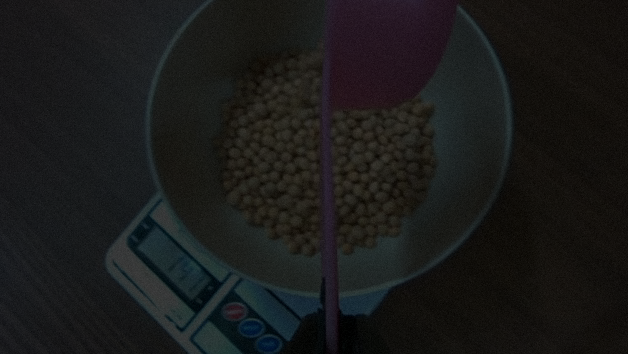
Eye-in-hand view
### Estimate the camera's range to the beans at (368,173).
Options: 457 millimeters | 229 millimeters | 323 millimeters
229 millimeters

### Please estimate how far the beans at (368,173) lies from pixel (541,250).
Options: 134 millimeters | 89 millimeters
134 millimeters

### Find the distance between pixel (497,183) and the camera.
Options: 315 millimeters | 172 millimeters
172 millimeters

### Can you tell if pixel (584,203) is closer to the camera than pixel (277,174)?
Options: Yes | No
No

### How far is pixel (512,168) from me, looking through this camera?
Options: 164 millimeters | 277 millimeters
277 millimeters

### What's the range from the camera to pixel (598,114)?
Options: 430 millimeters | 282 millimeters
282 millimeters

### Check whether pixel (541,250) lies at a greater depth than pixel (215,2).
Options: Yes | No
Yes

